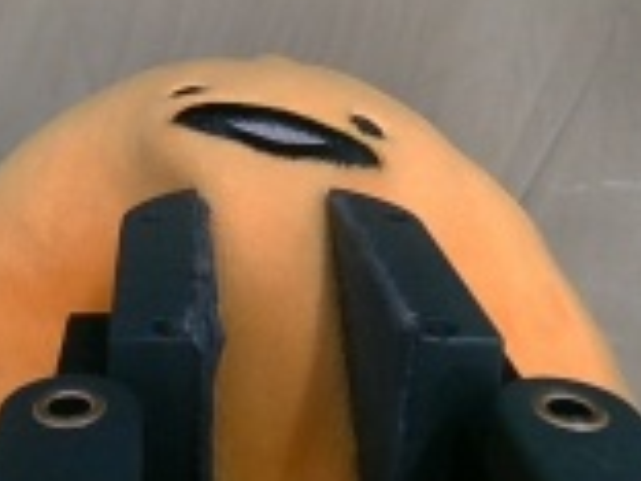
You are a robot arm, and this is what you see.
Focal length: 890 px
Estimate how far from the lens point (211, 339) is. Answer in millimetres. about 82 millimetres
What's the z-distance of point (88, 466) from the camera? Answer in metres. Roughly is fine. about 0.06 metres
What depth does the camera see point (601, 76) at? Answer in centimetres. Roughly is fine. about 19 centimetres
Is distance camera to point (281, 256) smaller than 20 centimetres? yes
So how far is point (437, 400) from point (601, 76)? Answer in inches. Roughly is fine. about 5 inches
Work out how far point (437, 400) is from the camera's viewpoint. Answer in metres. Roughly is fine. about 0.08 metres
